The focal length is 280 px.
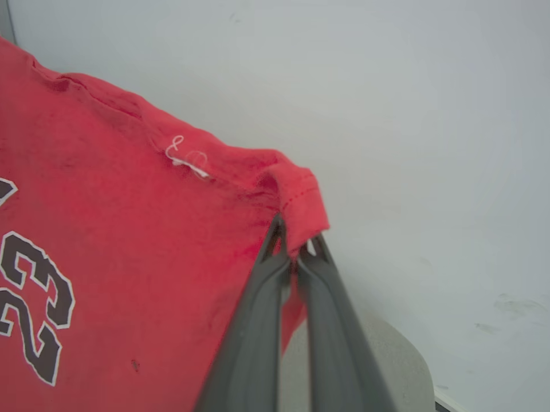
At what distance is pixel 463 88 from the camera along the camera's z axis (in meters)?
0.380

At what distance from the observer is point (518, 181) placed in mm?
407

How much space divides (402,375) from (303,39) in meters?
0.557

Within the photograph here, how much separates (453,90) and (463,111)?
0.114 feet

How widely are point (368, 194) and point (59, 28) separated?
81.5 centimetres

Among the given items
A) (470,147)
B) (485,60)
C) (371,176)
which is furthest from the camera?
(371,176)

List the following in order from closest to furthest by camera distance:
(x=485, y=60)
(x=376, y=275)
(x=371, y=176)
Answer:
(x=485, y=60), (x=371, y=176), (x=376, y=275)

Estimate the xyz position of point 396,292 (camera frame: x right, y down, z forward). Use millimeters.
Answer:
(277, 197, 630)

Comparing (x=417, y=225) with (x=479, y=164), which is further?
(x=417, y=225)

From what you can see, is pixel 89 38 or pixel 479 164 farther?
pixel 89 38

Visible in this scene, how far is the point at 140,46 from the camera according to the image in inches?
23.28

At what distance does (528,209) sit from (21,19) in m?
1.206

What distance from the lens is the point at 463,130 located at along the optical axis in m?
0.407

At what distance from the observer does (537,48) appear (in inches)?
12.65

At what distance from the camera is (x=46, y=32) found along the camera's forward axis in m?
0.700

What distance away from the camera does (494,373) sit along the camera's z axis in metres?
0.626

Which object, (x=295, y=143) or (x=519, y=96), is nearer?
(x=519, y=96)

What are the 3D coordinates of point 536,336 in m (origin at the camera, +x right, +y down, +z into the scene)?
(0.531, 0.267, 0.529)

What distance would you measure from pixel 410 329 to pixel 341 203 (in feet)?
1.250

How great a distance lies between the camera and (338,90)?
45.8 centimetres

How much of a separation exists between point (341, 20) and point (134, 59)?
18.05 inches

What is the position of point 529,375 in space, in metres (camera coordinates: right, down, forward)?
(0.573, 0.383, 0.584)

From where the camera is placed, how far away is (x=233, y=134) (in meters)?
0.600
